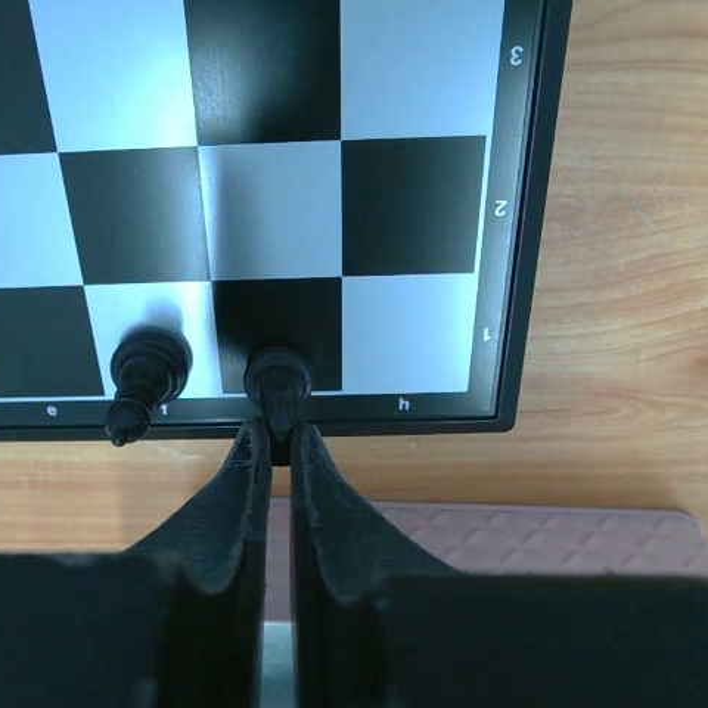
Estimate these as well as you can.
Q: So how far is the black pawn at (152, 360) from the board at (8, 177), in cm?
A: Estimated: 5.4cm.
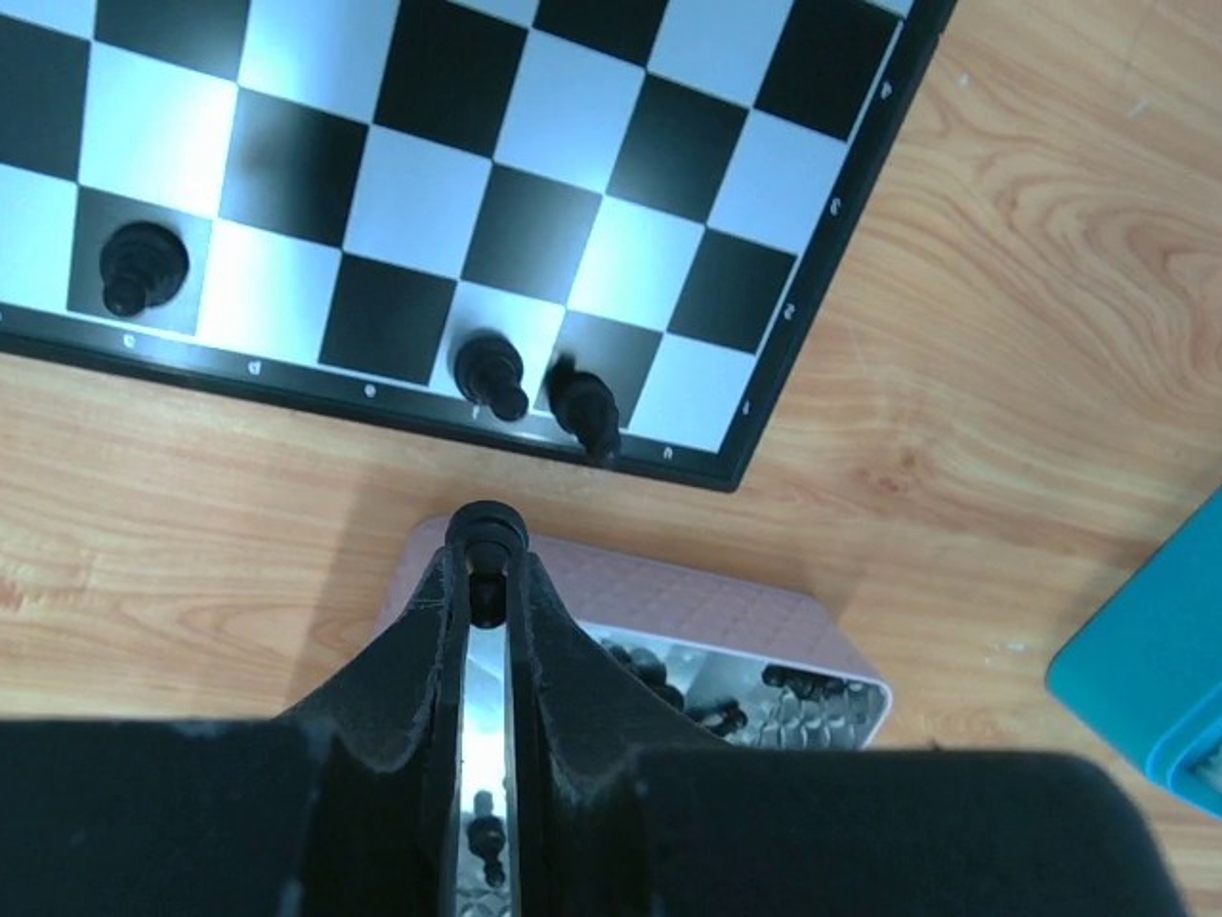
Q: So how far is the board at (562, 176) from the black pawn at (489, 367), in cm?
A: Estimated: 5.3cm.
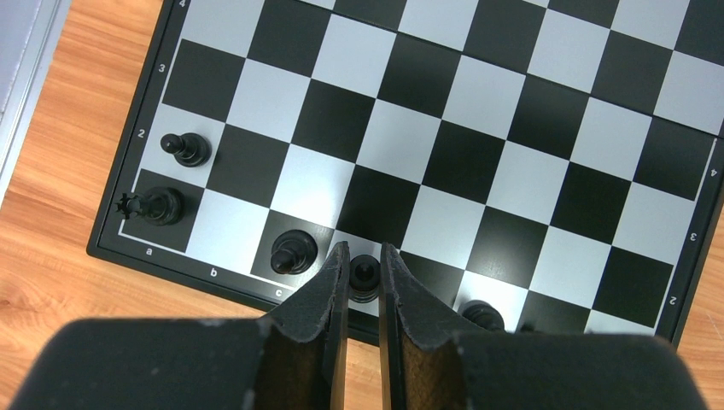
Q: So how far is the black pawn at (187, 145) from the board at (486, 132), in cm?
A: Estimated: 13.3cm.
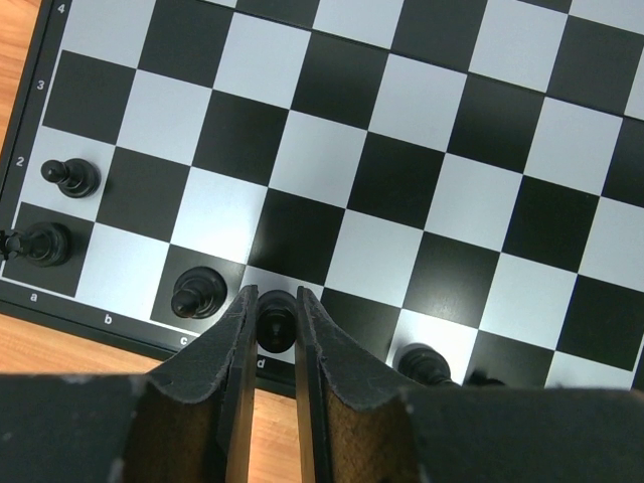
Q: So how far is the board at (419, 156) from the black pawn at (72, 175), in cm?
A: Estimated: 13.3cm.
